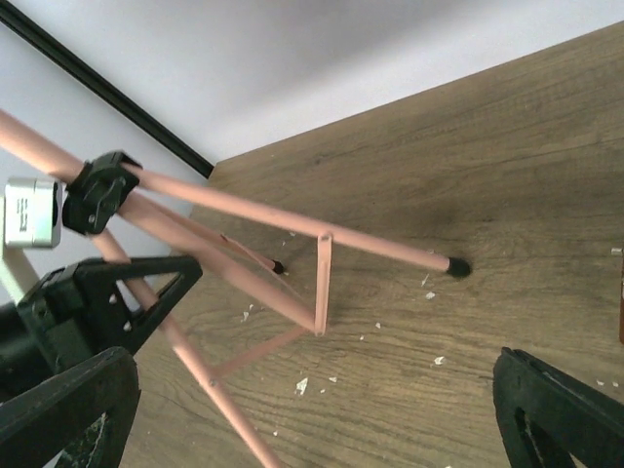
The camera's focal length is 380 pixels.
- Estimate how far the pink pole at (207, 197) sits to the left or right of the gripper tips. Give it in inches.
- left 3.1 inches
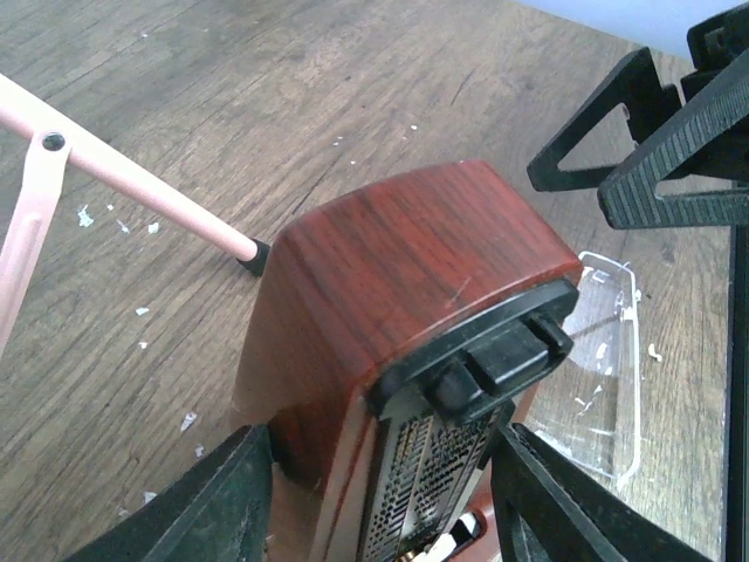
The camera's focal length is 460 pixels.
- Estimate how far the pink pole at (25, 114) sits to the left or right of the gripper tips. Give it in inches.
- left 4.1 inches
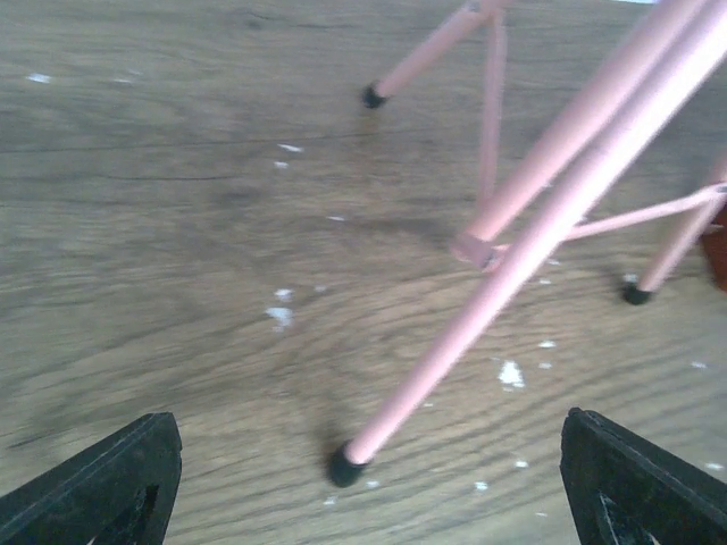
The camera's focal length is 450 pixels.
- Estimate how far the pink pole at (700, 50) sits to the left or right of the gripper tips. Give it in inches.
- right 3.5 inches
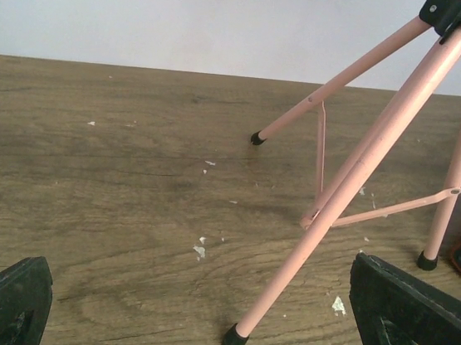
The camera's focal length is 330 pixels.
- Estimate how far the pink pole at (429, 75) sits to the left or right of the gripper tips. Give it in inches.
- right 5.8 inches
